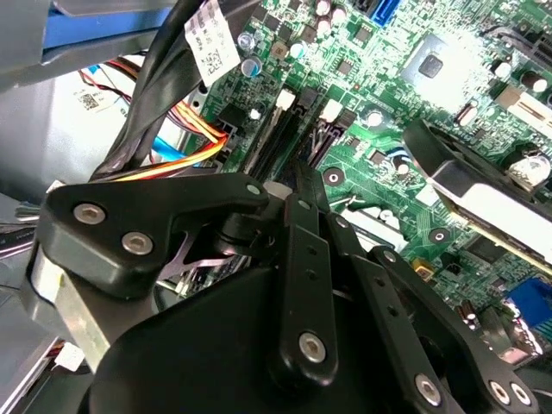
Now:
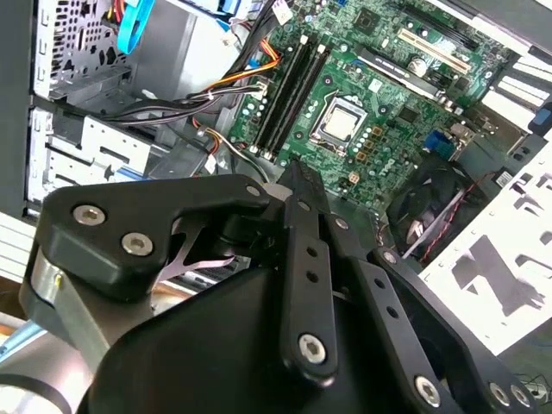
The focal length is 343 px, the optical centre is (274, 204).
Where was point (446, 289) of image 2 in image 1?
out of view
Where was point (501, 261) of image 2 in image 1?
out of view
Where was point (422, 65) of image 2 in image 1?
[541, 169]
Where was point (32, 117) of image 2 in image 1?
out of view
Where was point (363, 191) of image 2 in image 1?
hidden
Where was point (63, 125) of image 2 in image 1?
out of view
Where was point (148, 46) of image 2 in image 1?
out of view
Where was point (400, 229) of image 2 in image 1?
out of view
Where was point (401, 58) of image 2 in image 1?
[495, 147]
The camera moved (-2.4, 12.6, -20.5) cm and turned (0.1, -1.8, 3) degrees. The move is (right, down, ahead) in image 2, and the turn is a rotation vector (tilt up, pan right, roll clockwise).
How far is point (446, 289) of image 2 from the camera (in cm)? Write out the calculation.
Match in image 1: out of view, so can't triangulate
Depth ≈ 55.4 cm
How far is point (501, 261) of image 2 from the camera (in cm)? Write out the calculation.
Match in image 1: out of view, so can't triangulate
Depth ≈ 43.3 cm
